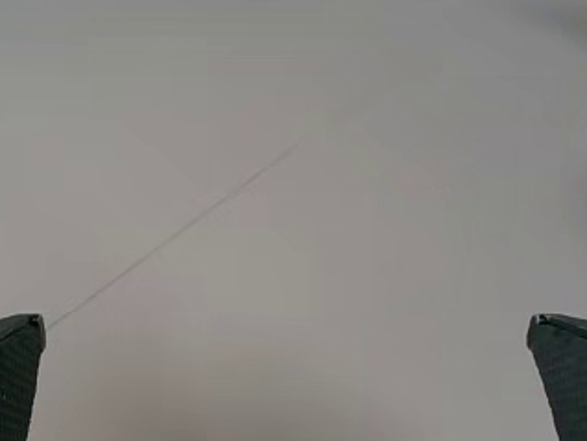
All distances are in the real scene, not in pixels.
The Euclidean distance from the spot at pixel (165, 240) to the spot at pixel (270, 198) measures 5.8 centimetres.
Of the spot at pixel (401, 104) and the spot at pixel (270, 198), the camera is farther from the spot at pixel (401, 104).
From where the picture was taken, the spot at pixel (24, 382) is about 9.1 centimetres away.
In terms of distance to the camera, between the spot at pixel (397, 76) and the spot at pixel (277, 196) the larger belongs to the spot at pixel (397, 76).
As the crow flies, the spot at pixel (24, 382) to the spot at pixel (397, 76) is 38.0 centimetres.
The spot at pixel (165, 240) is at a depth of 33.6 centimetres.
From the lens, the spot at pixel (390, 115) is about 41.4 centimetres away.
